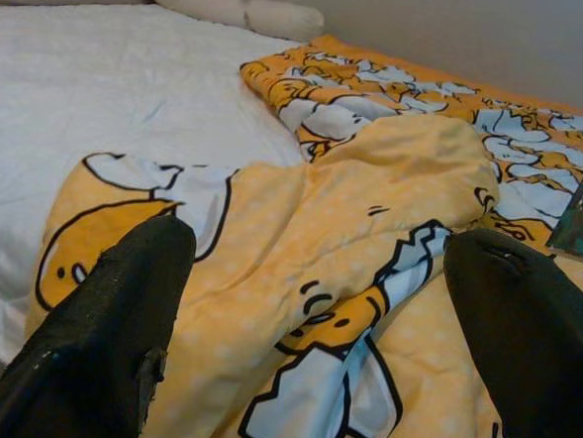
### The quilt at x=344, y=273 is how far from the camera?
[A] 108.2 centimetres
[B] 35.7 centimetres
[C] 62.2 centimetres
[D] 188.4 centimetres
[B]

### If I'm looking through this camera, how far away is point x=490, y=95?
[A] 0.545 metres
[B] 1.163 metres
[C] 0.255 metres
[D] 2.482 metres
[B]

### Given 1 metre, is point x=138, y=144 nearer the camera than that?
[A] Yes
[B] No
[A]

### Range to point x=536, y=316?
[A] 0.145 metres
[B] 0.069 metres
[B]

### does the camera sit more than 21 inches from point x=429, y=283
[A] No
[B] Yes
[A]

